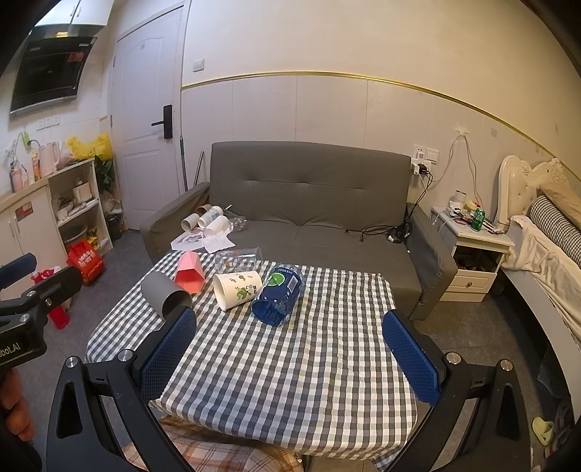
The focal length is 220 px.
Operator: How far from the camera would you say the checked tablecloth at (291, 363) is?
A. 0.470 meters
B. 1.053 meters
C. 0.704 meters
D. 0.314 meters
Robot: D
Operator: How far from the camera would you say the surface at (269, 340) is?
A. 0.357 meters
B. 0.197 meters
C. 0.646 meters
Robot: A
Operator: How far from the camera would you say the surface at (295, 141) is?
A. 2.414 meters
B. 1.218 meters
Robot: B
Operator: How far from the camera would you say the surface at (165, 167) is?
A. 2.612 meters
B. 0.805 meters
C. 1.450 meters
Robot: C
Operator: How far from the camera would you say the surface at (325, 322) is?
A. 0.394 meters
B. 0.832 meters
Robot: A
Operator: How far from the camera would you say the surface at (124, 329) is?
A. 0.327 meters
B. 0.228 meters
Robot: A
